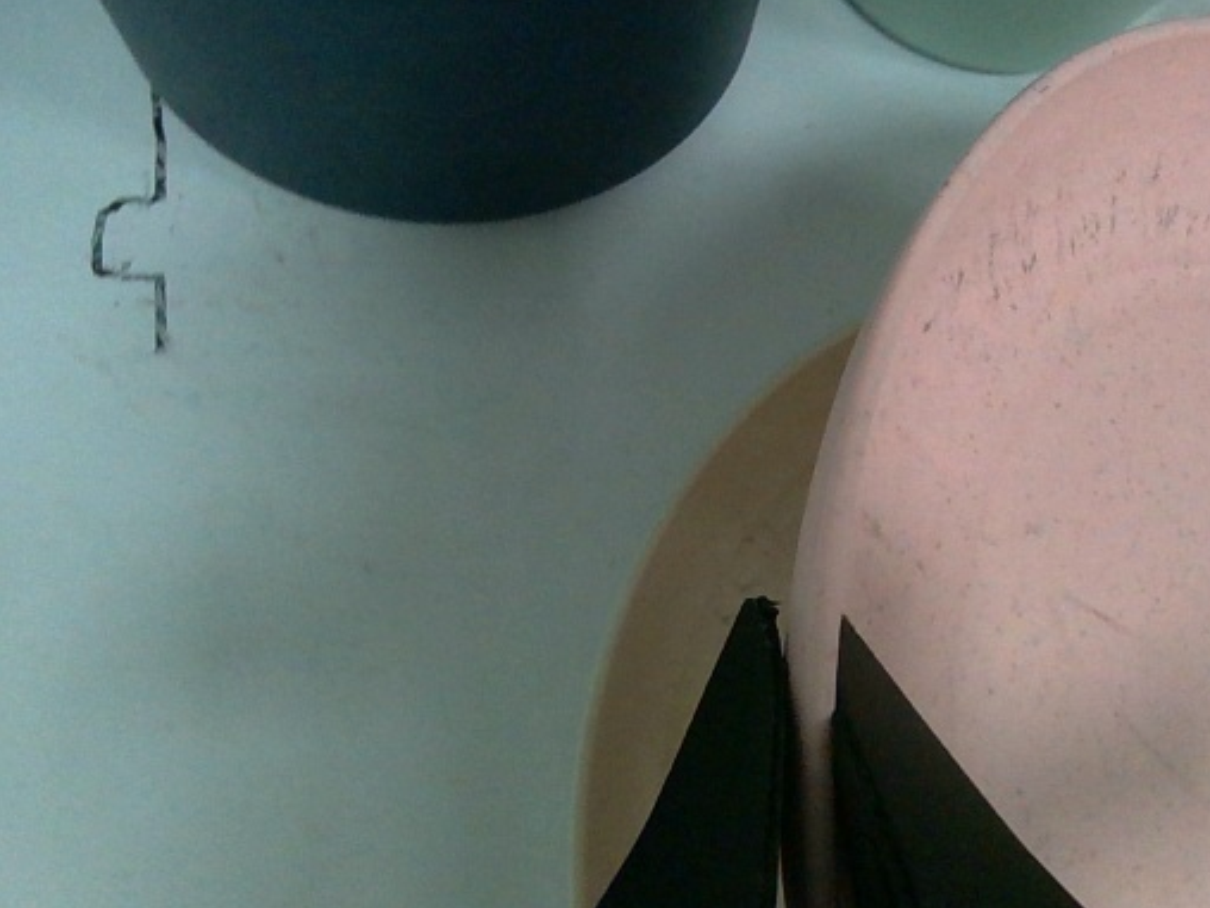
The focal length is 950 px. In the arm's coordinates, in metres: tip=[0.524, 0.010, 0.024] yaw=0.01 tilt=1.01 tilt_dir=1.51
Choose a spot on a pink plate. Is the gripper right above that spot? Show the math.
Pink plate: at (1125, 515)
Going straight down, the gripper lands at: (766, 609)
Offset right in the picture ≈ 0.062 m
Offset up in the picture ≈ 0.025 m
Picture right, in the arm's axes = (cos(yaw), sin(yaw)) = (cos(0.01), sin(0.01)) = (1.000, 0.010)
Picture up, in the arm's axes = (-sin(yaw), cos(yaw)) = (-0.010, 1.000)
Move = offset right × picture right + offset up × picture up = 0.062 × (1.000, 0.010) + 0.025 × (-0.010, 1.000) = (0.062, 0.026) m
Target = tip + move = (0.524, 0.010) + (0.062, 0.026) = (0.586, 0.036) m
Length of the move = √(0.062² + 0.026²) = 0.067 m
Lined up (within 0.02 m)? 0.067 ≥ 0.02, so no
